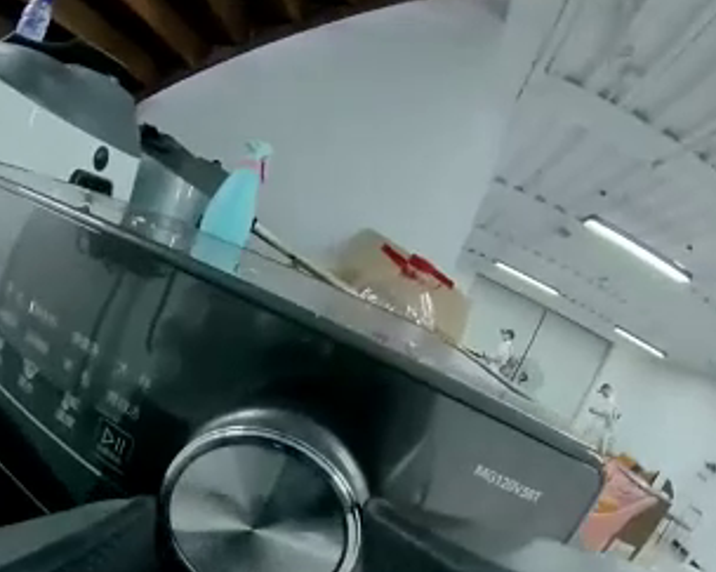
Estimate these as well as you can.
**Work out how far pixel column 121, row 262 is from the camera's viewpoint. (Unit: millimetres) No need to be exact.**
approximately 112 millimeters

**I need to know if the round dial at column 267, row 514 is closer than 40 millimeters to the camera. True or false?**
false

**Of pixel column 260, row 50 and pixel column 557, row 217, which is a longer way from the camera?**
pixel column 557, row 217

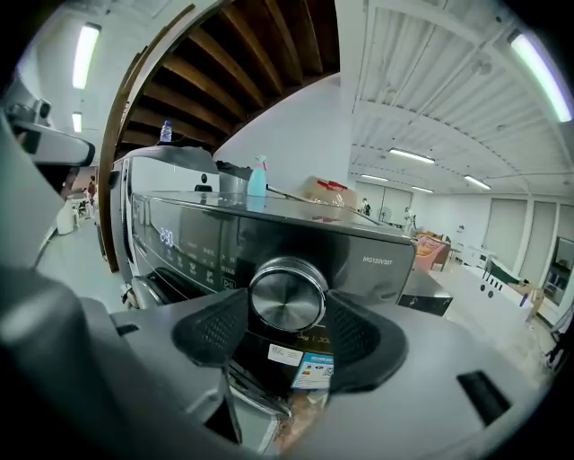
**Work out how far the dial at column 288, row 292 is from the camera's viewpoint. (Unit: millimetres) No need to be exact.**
approximately 97 millimeters

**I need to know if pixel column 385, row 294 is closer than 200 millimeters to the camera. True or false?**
true

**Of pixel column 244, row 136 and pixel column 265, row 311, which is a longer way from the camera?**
pixel column 244, row 136

